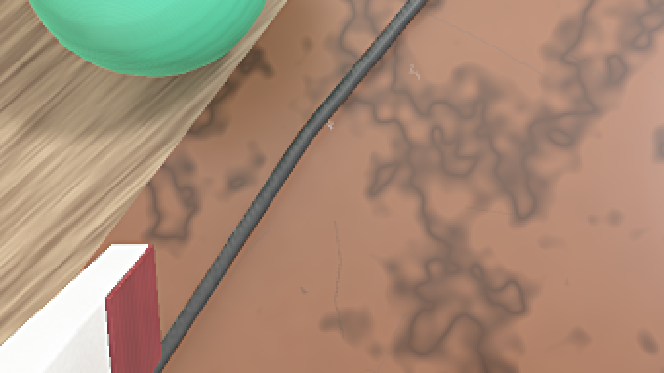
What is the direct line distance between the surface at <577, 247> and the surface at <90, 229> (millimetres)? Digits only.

138

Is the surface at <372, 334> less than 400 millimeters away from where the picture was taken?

Yes

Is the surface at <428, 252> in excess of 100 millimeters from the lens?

Yes

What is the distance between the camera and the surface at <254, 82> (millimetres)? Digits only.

253

